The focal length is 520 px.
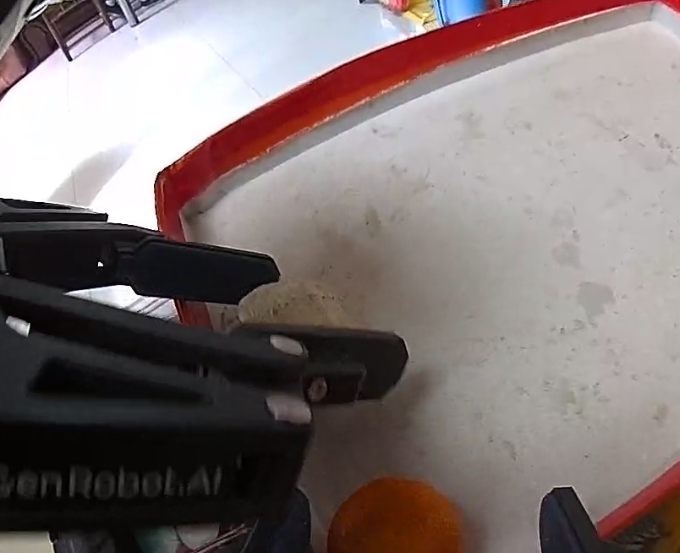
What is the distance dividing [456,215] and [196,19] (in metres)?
2.977

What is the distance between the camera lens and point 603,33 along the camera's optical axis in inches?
9.72

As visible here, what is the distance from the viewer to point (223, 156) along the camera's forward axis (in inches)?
8.74

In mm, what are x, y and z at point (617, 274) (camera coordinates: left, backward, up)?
(-98, -166, 3)

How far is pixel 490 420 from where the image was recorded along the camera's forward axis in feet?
0.494

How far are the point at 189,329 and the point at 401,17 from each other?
2.177m

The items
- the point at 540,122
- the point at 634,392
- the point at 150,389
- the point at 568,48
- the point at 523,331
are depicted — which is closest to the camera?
the point at 150,389

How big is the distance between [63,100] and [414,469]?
3.144m

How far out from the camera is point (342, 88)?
22.5 cm

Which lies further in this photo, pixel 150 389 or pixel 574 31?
pixel 574 31

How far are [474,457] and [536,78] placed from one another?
0.186 m

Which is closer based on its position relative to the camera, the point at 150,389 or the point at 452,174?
the point at 150,389

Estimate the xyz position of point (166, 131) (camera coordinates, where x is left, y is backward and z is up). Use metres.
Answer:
(0.680, -1.895, 0.574)

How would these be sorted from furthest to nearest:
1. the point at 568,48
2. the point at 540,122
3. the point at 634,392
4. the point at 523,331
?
the point at 568,48, the point at 540,122, the point at 523,331, the point at 634,392

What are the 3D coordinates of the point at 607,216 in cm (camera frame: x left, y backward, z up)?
(-10.1, -18.0, 2.6)

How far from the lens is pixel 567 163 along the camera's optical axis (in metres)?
0.199

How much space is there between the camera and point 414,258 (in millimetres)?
190

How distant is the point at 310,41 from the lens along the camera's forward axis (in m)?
2.014

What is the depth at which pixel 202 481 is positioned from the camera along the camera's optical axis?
2.73 inches

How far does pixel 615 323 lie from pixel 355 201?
0.365 feet

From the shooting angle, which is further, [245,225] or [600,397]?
[245,225]

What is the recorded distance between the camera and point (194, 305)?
0.631 feet

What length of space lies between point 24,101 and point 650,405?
379.8 centimetres
